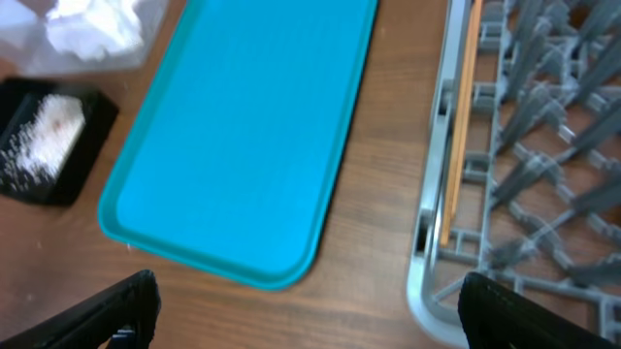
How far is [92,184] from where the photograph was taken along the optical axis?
44.4cm

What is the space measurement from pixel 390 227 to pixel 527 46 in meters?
0.18

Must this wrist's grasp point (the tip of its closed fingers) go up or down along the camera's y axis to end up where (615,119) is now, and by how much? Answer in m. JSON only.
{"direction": "up", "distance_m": 0.071}

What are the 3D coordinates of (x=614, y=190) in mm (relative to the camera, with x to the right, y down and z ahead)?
(190, 11, 193)

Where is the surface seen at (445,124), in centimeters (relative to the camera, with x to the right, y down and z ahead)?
(9.2, -3.3, 21.0)

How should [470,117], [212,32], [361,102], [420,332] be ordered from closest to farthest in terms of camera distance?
[420,332] < [470,117] < [361,102] < [212,32]

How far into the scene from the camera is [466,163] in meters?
0.28

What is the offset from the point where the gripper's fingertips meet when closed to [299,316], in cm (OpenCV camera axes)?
(-0.8, 10.0, 20.0)

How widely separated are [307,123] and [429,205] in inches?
7.89

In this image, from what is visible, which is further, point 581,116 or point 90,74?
point 90,74

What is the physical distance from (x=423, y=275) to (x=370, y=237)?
0.12m

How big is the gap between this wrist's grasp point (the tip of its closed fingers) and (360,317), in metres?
0.21

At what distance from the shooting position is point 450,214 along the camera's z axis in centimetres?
26.3

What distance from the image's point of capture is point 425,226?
0.641 ft

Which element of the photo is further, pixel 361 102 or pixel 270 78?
pixel 270 78

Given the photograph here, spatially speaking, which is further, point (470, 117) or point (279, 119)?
point (279, 119)

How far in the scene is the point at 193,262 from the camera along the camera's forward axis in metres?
0.34

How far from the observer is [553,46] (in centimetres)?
28.5

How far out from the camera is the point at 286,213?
334 millimetres

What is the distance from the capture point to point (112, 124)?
473 mm

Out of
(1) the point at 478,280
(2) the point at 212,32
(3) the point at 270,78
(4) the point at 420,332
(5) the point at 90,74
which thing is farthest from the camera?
(5) the point at 90,74

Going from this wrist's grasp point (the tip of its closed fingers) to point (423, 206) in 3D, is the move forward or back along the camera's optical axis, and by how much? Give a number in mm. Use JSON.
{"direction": "forward", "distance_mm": 101}

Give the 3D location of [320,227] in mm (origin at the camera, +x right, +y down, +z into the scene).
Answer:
(13, 54, 316)

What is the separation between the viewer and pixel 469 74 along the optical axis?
11.69 inches

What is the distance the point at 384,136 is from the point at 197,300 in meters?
0.26

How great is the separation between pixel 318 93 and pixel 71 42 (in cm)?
47.9

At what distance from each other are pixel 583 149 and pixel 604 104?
0.159 feet
